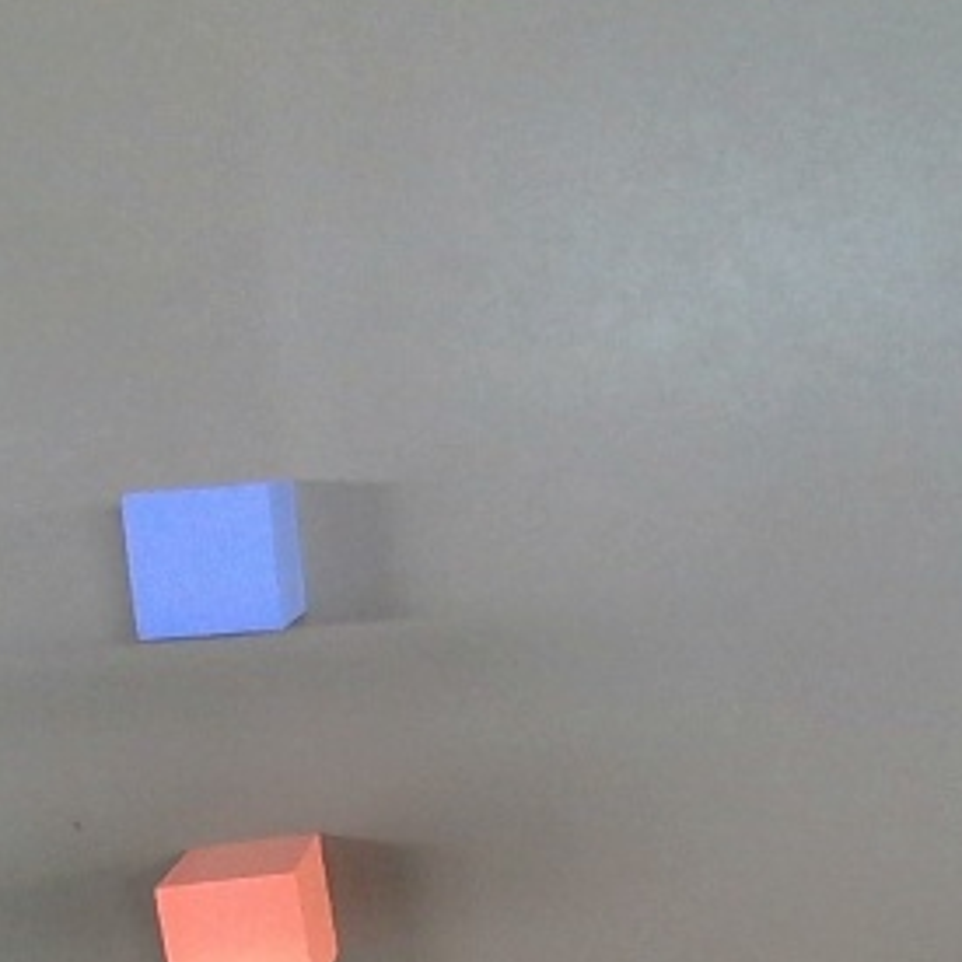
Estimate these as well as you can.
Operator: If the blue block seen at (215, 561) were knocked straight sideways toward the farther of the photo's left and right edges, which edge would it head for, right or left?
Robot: right
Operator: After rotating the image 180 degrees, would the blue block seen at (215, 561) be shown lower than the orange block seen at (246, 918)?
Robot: yes
